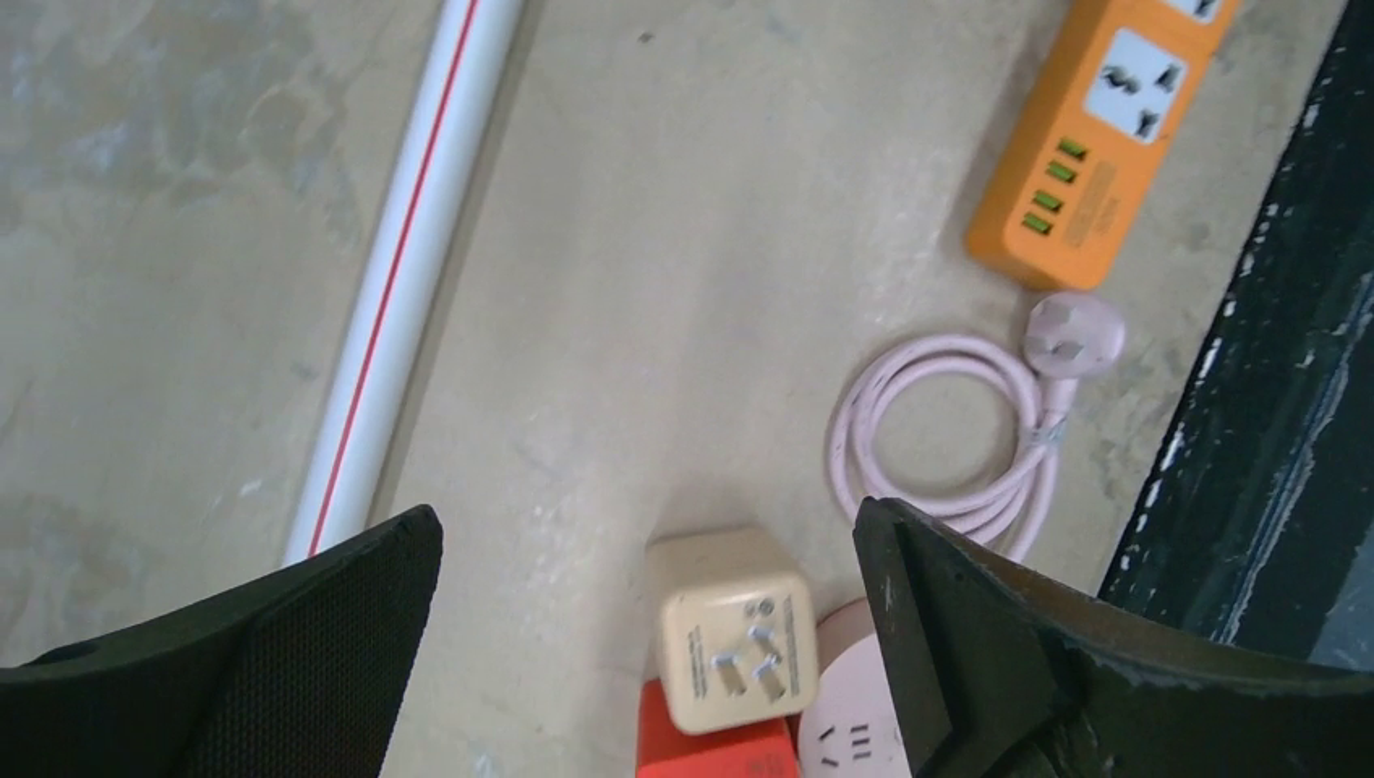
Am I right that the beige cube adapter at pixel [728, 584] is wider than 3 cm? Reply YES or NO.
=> YES
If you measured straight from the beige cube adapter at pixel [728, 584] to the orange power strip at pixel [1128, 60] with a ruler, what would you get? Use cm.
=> Just about 25.0 cm.
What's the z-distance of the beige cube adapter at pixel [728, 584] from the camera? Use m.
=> Maybe 0.248 m.
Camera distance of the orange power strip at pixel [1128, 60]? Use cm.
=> That's 26.5 cm.
